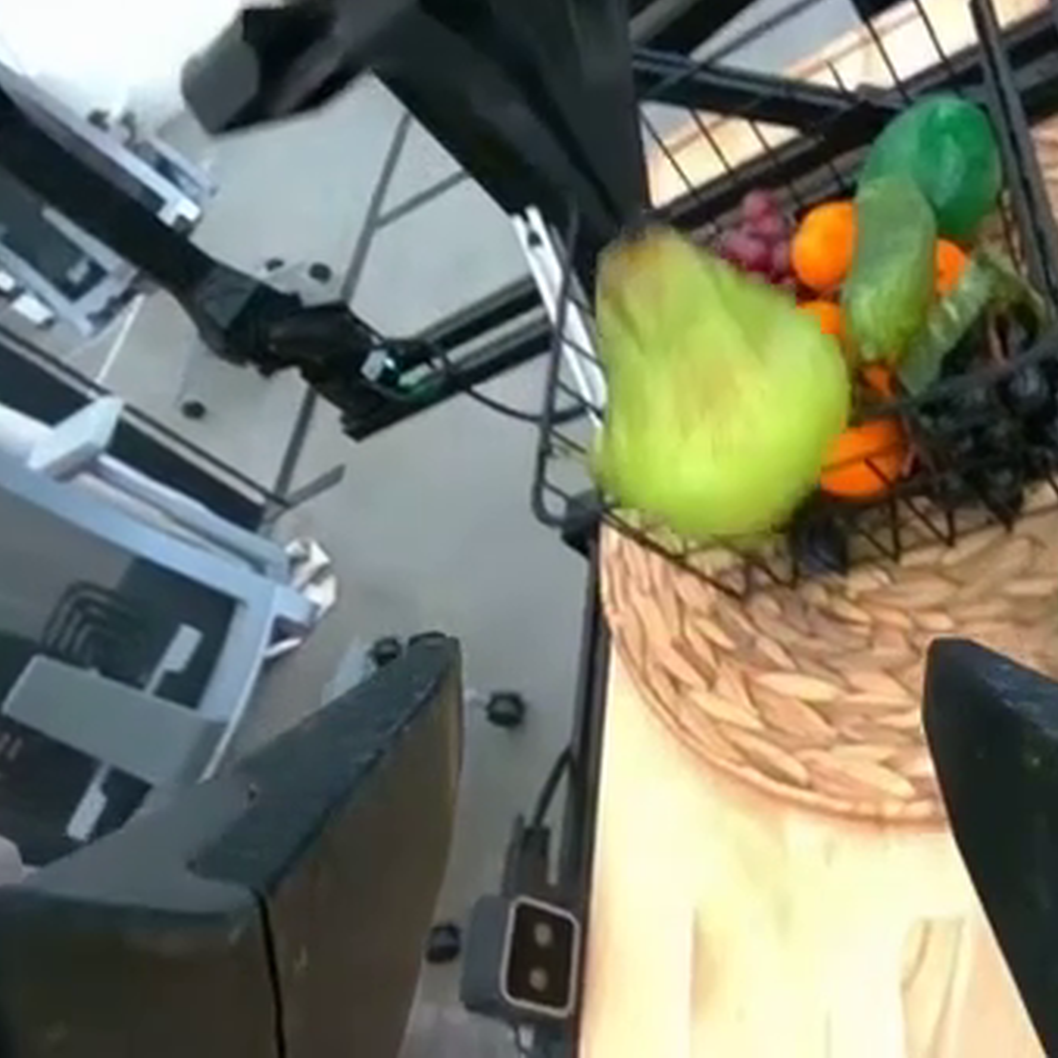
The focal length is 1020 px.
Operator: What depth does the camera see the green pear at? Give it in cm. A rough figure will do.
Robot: 27
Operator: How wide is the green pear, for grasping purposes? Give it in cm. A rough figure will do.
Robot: 7
